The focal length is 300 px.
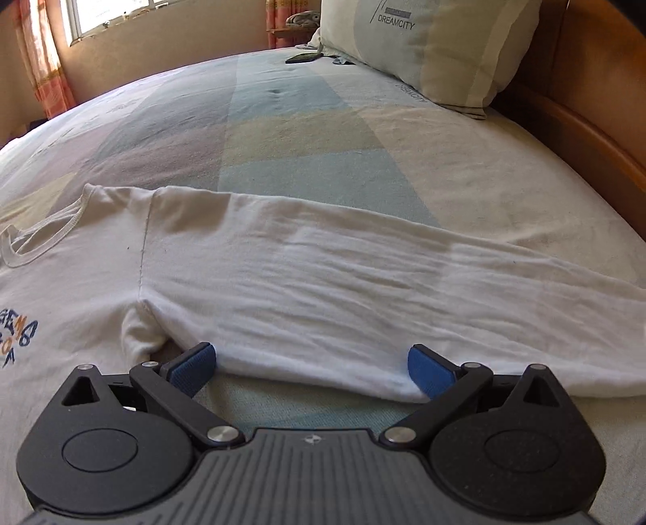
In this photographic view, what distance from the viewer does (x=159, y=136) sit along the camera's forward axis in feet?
1.172

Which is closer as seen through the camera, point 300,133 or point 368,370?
point 368,370

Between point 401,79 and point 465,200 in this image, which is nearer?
point 465,200

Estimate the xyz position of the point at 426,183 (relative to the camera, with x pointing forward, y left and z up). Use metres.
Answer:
(0.253, -0.104, 0.086)

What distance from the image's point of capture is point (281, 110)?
1.243ft

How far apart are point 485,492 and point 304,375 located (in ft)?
0.373

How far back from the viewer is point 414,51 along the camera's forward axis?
382 mm

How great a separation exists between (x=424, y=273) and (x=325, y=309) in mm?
67

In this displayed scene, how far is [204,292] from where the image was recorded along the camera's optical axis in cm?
18.0

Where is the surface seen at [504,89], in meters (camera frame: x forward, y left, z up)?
(0.359, -0.325, 0.319)

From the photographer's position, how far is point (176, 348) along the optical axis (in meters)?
0.154

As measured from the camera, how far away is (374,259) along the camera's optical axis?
19.0 centimetres

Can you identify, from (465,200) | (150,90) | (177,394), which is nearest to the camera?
(177,394)

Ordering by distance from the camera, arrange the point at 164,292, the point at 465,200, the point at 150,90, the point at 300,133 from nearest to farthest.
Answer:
the point at 164,292 < the point at 465,200 < the point at 300,133 < the point at 150,90

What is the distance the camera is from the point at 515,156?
0.297 metres

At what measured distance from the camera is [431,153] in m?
0.289

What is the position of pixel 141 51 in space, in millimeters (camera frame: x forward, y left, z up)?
(1467, 1253, 1656)

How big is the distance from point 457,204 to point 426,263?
0.086 meters

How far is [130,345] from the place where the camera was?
14.0 centimetres

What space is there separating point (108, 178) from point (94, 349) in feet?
0.814

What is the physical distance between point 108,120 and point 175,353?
654 mm

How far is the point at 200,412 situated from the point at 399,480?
0.048 meters

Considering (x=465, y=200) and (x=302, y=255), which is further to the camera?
(x=465, y=200)
